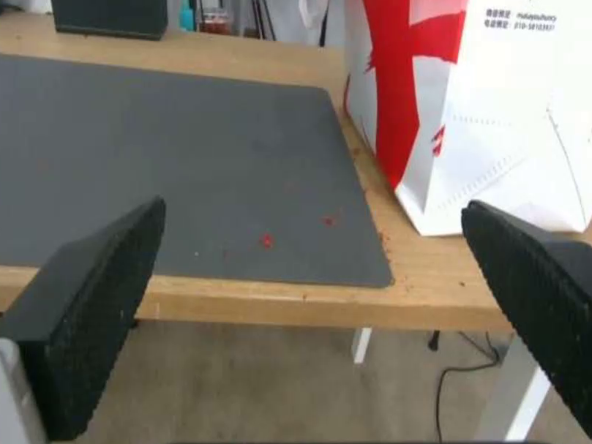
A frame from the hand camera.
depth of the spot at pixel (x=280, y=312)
About 279 mm.
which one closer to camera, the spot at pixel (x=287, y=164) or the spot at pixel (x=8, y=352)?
It's the spot at pixel (x=8, y=352).
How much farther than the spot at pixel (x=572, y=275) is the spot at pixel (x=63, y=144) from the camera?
Around 302 mm, I think.
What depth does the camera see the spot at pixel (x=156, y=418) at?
Maybe 1076 mm.
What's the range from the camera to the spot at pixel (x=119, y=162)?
The spot at pixel (x=119, y=162) sits about 377 mm away.
